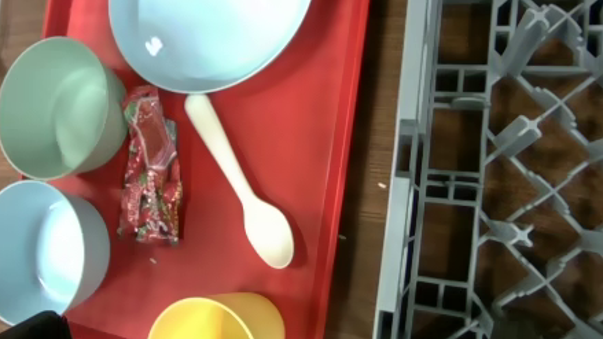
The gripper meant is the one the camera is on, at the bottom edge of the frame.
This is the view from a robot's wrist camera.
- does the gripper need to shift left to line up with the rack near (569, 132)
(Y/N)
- N.
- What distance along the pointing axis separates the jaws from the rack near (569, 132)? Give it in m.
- 0.197 m.
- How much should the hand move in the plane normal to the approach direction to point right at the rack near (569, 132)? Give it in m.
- Right 0.185 m and down 0.023 m.
